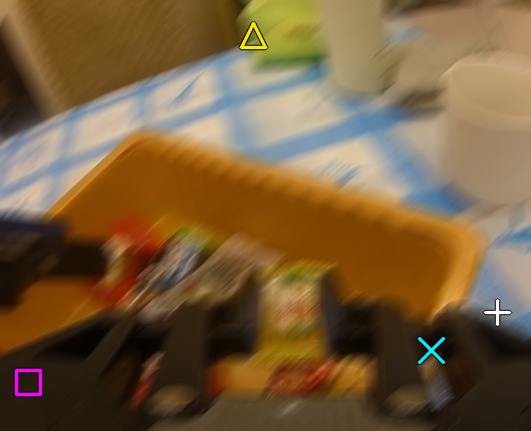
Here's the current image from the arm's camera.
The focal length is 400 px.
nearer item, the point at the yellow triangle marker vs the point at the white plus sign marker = The point at the white plus sign marker
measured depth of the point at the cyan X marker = 9 cm
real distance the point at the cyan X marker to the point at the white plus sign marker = 16 cm
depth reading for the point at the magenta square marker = 6 cm
